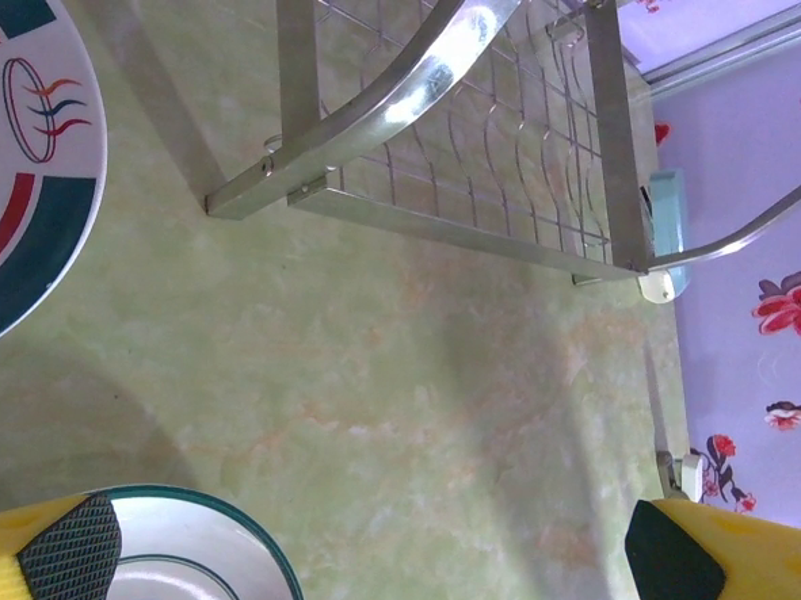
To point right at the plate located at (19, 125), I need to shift 5 inches left and 2 inches up.
